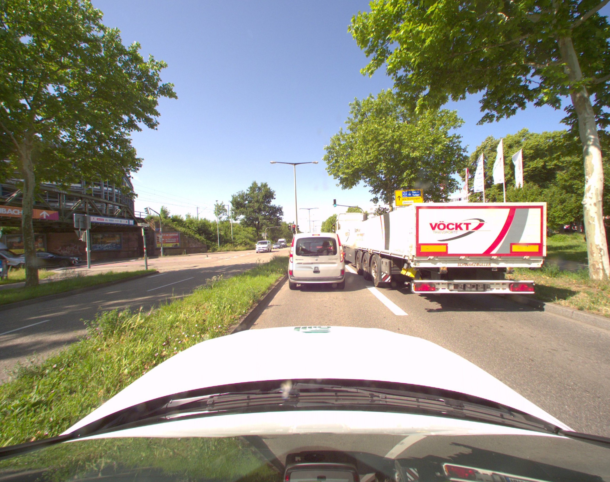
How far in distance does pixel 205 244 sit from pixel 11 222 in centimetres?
2318

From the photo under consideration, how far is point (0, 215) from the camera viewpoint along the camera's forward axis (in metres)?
21.7

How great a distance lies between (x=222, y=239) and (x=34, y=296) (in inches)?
1648

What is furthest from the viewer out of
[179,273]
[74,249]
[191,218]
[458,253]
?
[191,218]

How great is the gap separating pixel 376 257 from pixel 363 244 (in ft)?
4.97

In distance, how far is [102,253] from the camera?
3580 centimetres

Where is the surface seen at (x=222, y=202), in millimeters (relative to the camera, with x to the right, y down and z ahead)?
(-21775, -9148, 57580)

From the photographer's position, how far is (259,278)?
7.44 meters

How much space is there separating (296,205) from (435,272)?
19457 millimetres

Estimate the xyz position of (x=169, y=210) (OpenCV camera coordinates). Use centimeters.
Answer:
(-2688, -547, 4382)

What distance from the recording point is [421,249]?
4.42m

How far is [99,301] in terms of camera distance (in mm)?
7065

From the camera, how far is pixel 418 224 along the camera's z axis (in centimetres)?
447

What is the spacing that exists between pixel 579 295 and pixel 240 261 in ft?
66.9

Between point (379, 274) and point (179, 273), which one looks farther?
point (179, 273)

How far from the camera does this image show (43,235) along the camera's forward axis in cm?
3237

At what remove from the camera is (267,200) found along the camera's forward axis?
75.8 meters

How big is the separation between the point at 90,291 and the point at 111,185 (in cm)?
679

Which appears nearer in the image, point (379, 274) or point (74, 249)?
point (379, 274)

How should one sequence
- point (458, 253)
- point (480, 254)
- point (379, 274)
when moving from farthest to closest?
point (379, 274)
point (458, 253)
point (480, 254)

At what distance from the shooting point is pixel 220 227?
52317 millimetres

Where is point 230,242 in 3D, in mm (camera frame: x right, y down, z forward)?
(-16824, 508, 48862)

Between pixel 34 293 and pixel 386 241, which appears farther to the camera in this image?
pixel 34 293
